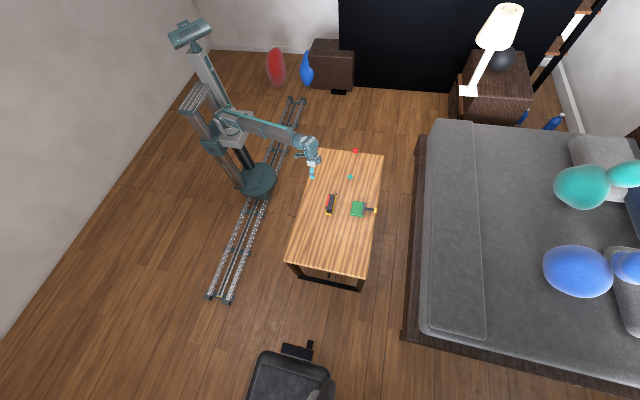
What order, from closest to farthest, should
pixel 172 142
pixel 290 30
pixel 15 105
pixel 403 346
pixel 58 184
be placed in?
1. pixel 403 346
2. pixel 15 105
3. pixel 58 184
4. pixel 172 142
5. pixel 290 30

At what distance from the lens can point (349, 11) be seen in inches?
109.20

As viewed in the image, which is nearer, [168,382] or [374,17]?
[168,382]

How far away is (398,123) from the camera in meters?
3.182

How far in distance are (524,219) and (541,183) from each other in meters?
0.386

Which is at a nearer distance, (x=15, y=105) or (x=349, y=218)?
(x=349, y=218)

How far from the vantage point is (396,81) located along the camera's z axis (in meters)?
3.376

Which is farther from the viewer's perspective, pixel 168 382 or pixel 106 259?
pixel 106 259

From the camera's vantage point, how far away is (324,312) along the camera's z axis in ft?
7.222

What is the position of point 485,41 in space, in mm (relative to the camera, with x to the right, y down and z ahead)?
(1264, -1210, 1874)

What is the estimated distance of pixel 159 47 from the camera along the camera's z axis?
11.281 feet

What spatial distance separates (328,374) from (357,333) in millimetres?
635

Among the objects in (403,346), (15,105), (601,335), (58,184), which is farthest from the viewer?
(58,184)

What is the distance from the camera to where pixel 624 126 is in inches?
90.90

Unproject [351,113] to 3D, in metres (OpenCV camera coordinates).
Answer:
(0.429, -1.179, 3.345)

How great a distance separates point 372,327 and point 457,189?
1351 millimetres

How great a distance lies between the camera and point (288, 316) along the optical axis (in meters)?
2.213

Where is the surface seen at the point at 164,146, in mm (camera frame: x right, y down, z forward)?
(-2138, -735, 3373)

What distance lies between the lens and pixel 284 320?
220.0 cm

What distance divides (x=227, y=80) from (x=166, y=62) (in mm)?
841

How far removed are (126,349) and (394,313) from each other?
7.932 feet

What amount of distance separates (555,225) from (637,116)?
153.4 centimetres

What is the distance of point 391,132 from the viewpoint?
3.121 metres
